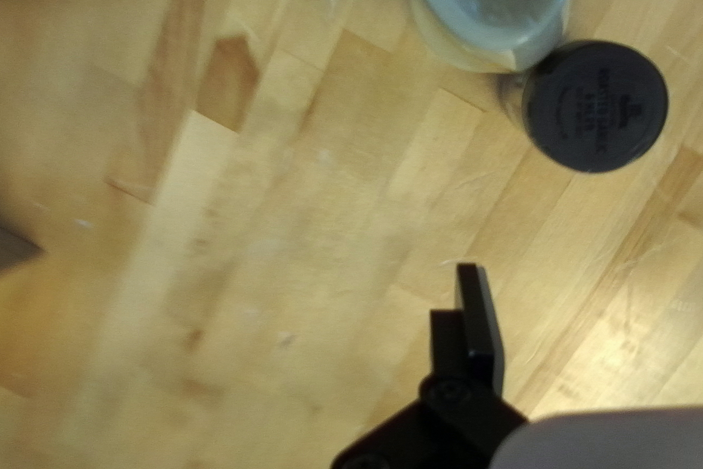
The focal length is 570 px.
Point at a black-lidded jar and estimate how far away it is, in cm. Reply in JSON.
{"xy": [587, 102], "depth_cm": 18.0}
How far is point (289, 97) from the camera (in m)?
0.296
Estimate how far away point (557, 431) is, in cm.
7.9
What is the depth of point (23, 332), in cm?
34.7
